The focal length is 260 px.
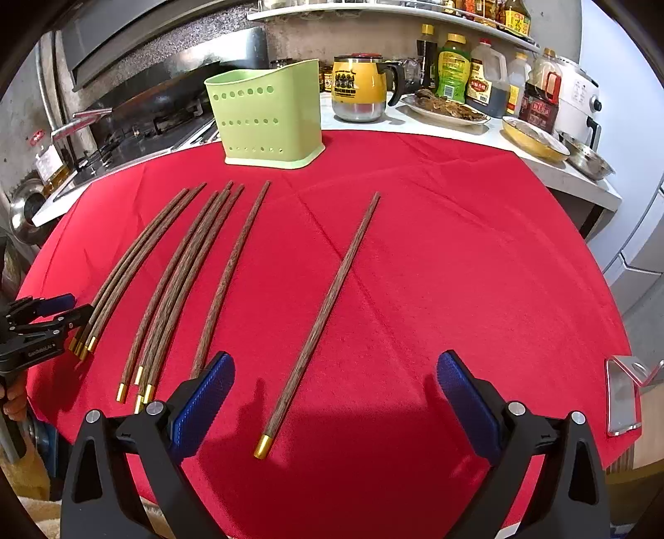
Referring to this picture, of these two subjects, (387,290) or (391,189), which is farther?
(391,189)

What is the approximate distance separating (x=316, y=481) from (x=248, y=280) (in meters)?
0.152

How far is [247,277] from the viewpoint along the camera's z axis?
19.6 cm

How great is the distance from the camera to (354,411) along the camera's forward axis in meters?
0.136

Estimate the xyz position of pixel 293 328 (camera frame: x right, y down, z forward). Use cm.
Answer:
(-2.8, 3.0, 17.0)

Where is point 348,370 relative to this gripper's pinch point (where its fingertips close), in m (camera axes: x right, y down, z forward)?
(0.007, 0.017, 0.022)

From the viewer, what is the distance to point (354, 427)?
13.0 cm

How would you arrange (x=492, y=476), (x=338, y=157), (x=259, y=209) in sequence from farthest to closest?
(x=338, y=157), (x=259, y=209), (x=492, y=476)

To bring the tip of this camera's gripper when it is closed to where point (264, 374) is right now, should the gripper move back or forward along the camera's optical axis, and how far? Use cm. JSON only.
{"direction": "forward", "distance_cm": 2.1}

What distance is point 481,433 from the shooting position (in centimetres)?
6.5

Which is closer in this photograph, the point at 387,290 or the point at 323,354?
the point at 323,354

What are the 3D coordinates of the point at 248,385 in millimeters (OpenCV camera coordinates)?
(-55, 64, 146)

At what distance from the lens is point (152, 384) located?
0.138m

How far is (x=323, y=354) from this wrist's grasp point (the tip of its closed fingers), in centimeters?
3.1

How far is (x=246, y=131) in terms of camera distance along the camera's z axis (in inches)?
10.58

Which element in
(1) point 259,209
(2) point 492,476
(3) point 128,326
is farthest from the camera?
(1) point 259,209

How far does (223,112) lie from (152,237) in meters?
0.181

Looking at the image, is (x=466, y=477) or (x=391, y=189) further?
(x=391, y=189)

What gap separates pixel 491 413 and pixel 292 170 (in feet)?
1.015

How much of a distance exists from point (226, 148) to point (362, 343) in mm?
322

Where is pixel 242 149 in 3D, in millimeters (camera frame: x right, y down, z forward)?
(-126, -182, 296)

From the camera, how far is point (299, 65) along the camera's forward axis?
198mm

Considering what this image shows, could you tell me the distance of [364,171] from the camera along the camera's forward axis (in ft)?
0.925

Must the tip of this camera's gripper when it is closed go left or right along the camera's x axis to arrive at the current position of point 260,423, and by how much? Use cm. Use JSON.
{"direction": "left", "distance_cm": 4.5}

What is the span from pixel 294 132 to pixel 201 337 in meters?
0.241

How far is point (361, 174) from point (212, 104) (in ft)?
0.726

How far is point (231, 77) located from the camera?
0.822 ft
